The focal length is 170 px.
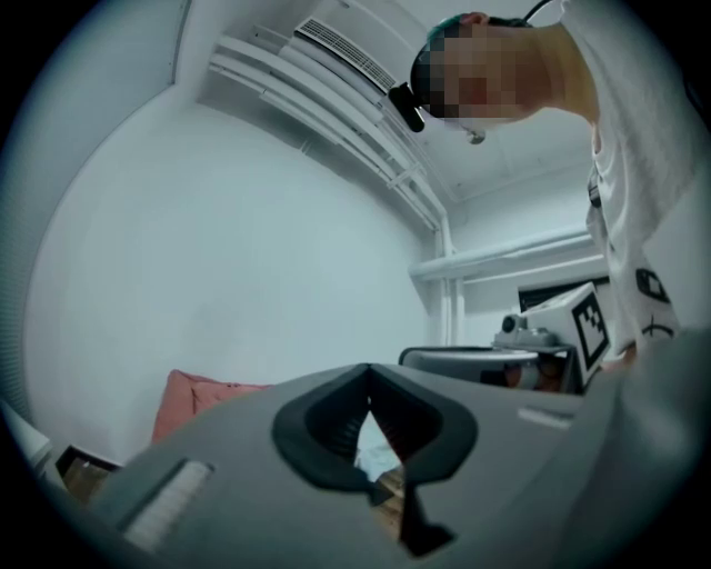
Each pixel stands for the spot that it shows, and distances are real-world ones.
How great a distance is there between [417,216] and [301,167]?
5.588ft

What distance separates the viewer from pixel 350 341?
1.249 meters

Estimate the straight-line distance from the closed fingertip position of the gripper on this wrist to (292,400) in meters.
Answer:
0.059

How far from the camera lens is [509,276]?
144.2cm

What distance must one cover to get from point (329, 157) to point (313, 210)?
66.7 centimetres

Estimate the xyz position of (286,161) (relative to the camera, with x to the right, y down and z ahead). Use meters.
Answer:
(-0.583, -0.954, 1.060)

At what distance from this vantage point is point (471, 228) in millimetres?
1712

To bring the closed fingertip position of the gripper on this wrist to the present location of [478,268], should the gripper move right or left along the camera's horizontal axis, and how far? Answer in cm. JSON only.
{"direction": "right", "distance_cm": 115.8}

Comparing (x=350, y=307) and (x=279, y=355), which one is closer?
(x=279, y=355)

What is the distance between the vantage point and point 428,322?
6.716 feet

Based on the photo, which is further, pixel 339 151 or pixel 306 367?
pixel 339 151

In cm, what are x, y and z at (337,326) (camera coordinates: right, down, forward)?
(-17.6, 30.7, 119.3)

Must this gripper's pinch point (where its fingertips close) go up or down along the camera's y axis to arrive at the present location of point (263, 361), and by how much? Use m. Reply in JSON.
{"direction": "down", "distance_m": 0.395}

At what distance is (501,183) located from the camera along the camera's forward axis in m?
1.494

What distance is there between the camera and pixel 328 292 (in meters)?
1.184

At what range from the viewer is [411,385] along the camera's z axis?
0.080m

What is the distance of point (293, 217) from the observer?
107.6cm

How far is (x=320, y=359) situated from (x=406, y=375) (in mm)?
1122

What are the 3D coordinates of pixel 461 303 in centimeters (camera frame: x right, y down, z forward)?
(107.2, 21.1, 162.3)

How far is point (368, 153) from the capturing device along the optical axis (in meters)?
1.219

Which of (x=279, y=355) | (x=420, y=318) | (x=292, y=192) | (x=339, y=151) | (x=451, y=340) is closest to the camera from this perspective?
(x=279, y=355)

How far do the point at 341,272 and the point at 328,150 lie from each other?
1.220 meters

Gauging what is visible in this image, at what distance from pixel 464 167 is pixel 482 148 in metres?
0.318

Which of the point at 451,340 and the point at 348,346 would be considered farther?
the point at 451,340

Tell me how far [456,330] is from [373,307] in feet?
3.246

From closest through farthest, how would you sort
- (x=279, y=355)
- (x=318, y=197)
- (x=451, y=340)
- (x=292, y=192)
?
1. (x=279, y=355)
2. (x=292, y=192)
3. (x=318, y=197)
4. (x=451, y=340)

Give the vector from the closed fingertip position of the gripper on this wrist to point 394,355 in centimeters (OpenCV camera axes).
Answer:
(32.6, 65.0, 145.4)
